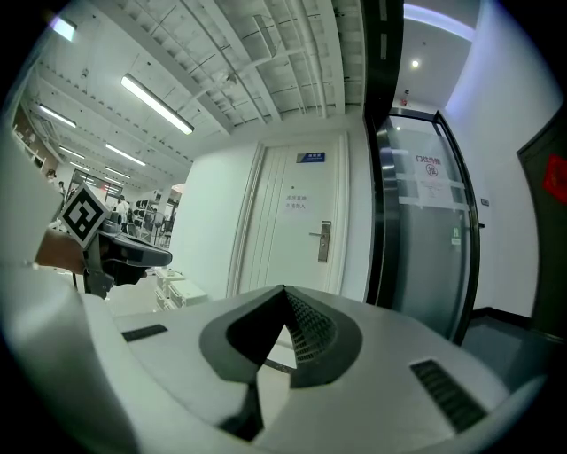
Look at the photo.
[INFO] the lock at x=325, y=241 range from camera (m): 1.08
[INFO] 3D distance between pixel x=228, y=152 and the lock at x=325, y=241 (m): 1.83
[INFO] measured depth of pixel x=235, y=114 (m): 1.75
